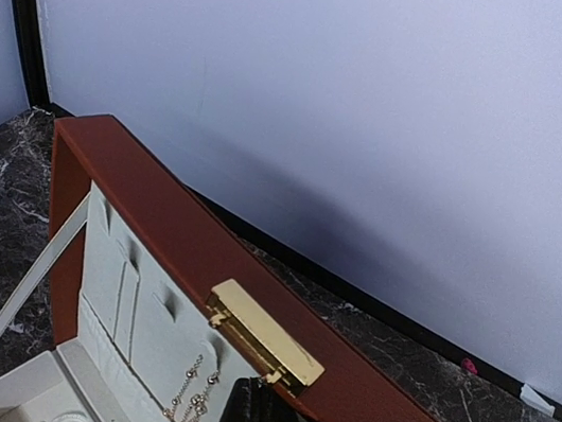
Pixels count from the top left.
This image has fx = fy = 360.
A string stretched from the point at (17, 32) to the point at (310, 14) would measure 47.1 centimetres.
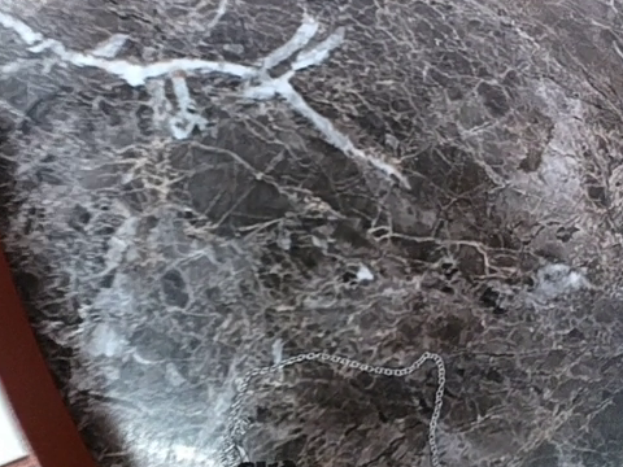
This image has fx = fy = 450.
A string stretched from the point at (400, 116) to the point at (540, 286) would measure 6.0 centimetres.
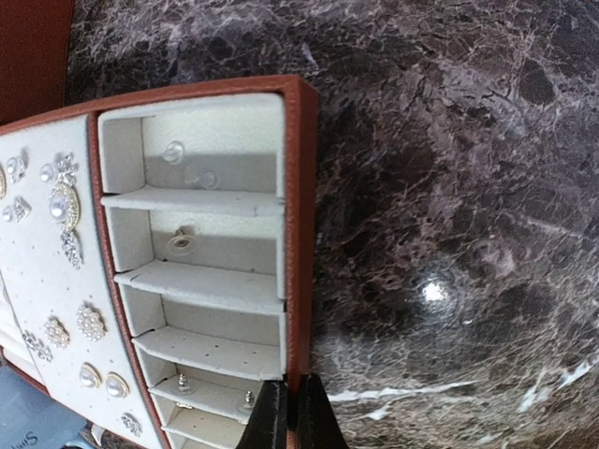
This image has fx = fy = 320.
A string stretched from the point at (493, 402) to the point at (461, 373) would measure 3.0 centimetres.
